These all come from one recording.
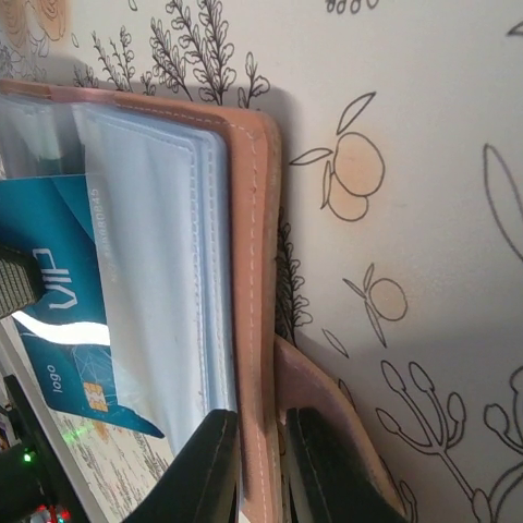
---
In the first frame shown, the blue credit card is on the left.
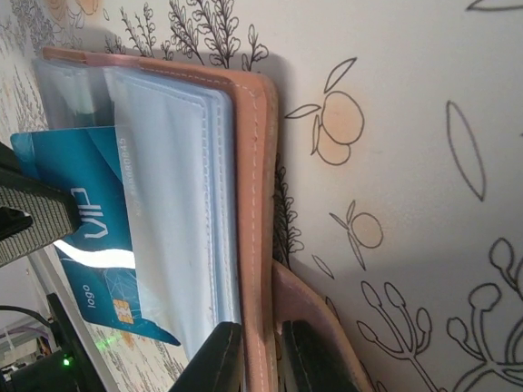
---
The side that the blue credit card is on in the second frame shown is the left.
